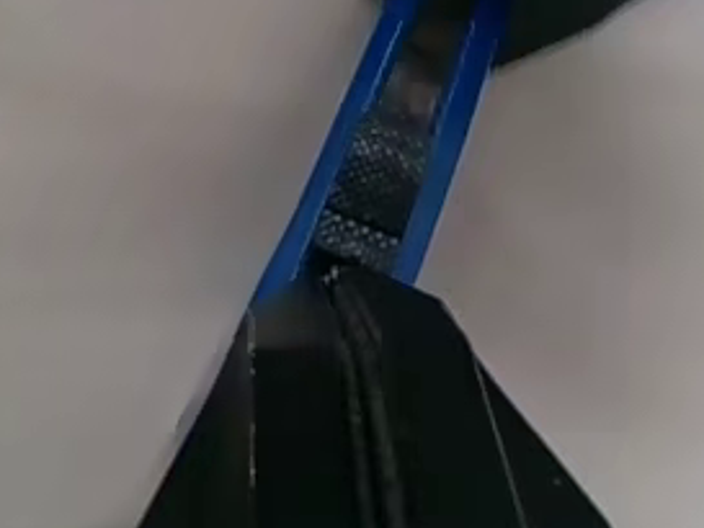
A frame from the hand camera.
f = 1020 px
Of point <34, 171> and point <328, 55>, the more remote from the camera is point <328, 55>.
Of point <266, 307> and point <228, 88>, the more remote from the camera is point <228, 88>.
Point <419, 212> appears at a camera distance of 11 cm.
In this image, the depth of point <424, 524> is roughly 6 cm.
The estimated depth of point <318, 148> from the camera is 12 cm.
